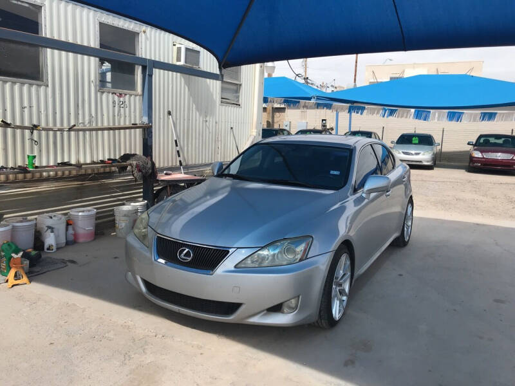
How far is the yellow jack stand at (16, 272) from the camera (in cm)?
422.7
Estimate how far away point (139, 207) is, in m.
6.145
